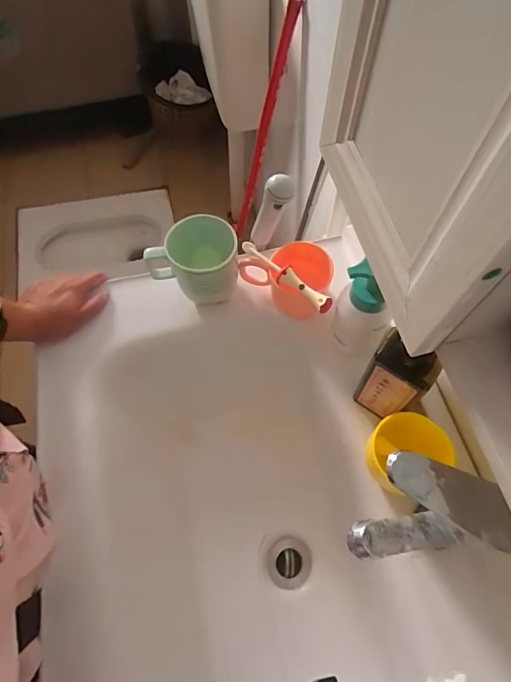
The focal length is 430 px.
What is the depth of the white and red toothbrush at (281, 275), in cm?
51.8
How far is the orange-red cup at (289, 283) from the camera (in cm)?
55.6
